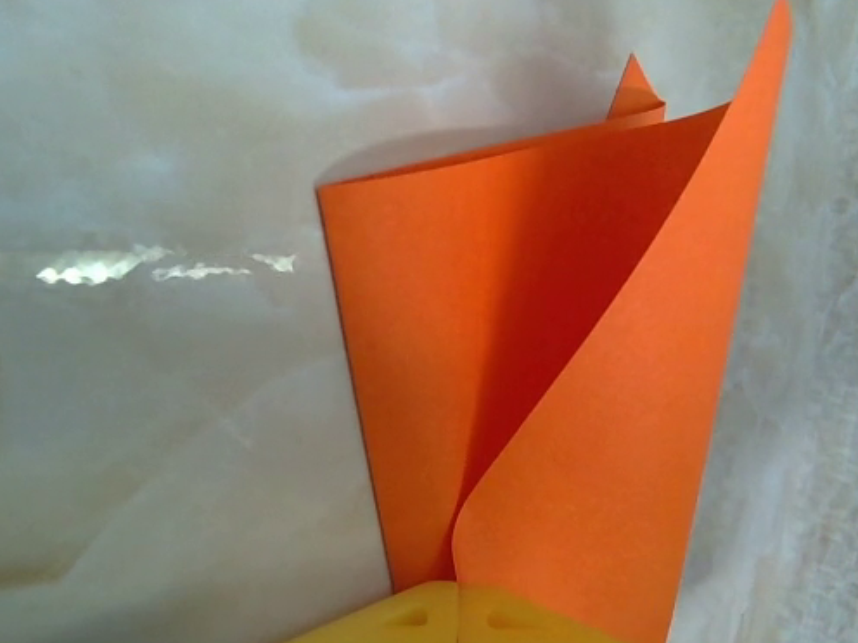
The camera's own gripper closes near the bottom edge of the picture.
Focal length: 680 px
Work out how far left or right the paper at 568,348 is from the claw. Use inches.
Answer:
Something like 0.6 inches to the right.
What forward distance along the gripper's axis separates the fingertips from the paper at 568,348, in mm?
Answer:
Still 15 millimeters.
